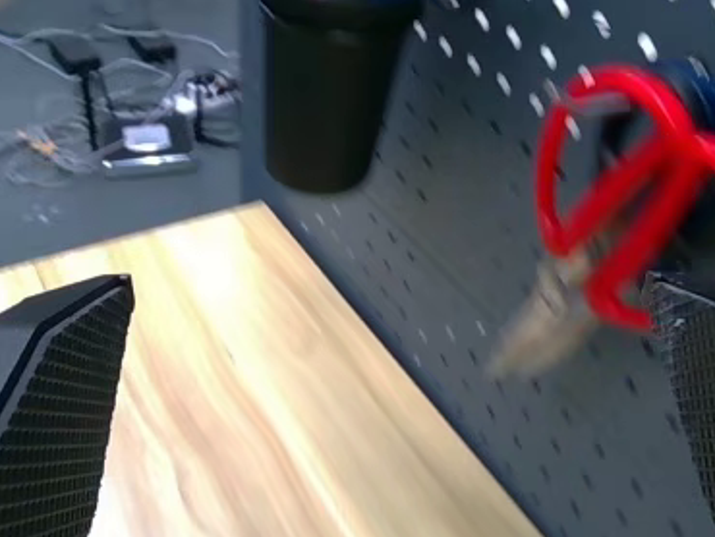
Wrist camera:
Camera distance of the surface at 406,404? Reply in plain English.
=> That's 51.6 cm.
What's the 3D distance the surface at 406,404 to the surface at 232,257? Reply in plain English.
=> My estimate is 19.8 cm.
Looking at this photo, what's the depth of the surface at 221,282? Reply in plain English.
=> It's 59.7 cm away.
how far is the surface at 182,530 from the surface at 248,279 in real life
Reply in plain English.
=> approx 22.4 cm
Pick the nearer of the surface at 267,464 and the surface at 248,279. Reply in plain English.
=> The surface at 267,464, I think.
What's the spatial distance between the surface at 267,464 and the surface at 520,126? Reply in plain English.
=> I'd say 25.5 cm.
